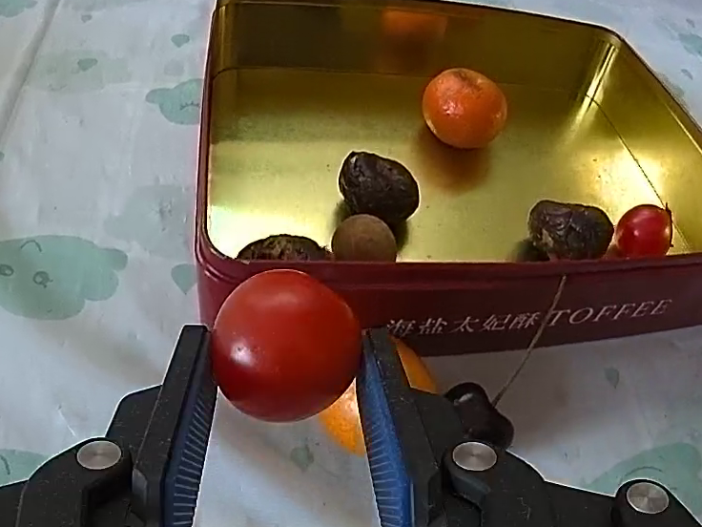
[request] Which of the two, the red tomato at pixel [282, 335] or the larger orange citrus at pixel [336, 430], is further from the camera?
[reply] It would be the larger orange citrus.
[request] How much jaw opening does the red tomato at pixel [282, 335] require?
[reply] I'd say 2.9 centimetres.
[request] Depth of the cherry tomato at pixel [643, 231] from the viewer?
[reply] The cherry tomato at pixel [643, 231] sits about 22.4 centimetres away.
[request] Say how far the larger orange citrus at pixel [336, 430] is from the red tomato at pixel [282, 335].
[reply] Roughly 6.9 centimetres.
